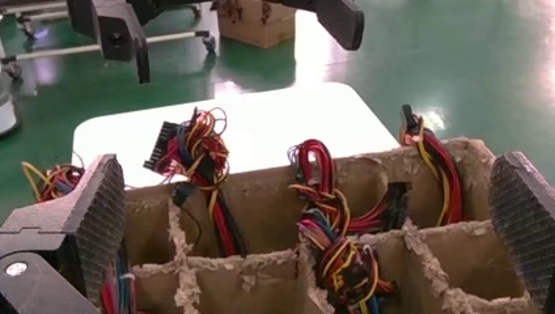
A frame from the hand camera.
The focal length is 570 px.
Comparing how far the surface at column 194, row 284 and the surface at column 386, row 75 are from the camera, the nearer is the surface at column 194, row 284.
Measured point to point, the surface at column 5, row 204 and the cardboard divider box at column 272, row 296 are 195 centimeters apart.
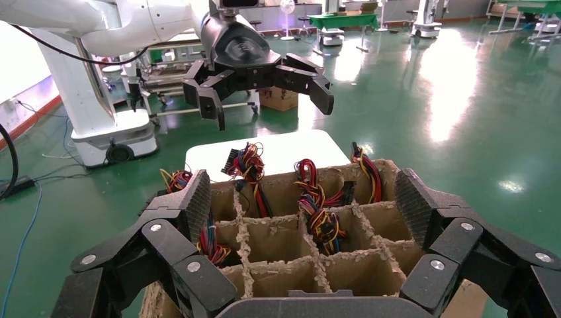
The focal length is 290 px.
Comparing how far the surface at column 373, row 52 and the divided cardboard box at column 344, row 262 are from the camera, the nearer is the divided cardboard box at column 344, row 262.
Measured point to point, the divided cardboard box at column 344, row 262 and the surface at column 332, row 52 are 544 centimeters apart.
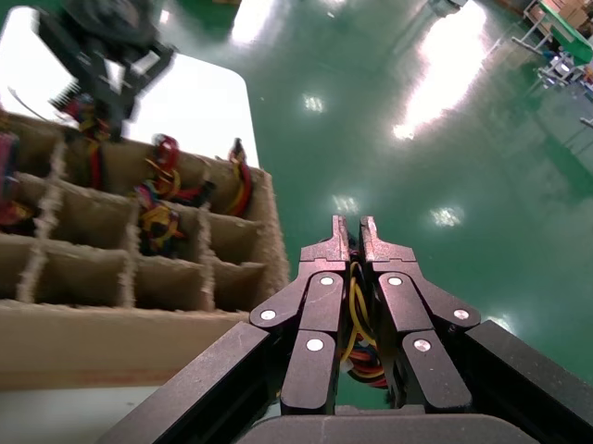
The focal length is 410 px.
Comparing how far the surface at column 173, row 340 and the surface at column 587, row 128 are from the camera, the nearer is the surface at column 173, row 340.
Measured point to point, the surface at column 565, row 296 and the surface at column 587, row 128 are 434 centimeters apart.
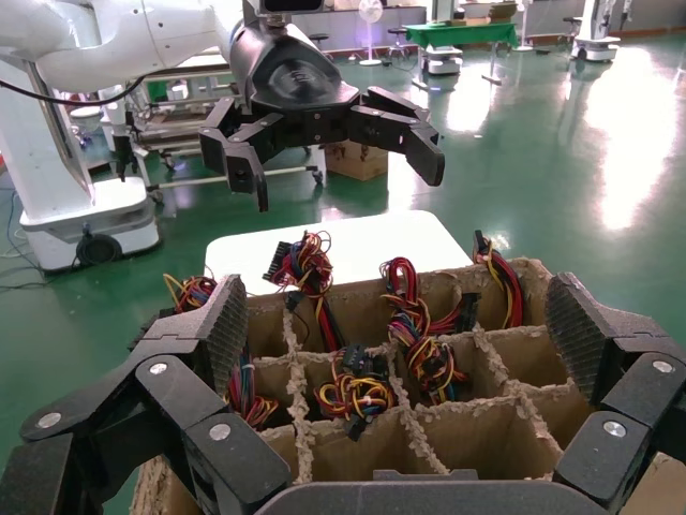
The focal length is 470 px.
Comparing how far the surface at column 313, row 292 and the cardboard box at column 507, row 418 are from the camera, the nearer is the cardboard box at column 507, row 418.
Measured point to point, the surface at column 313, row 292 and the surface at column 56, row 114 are 218 centimeters apart.
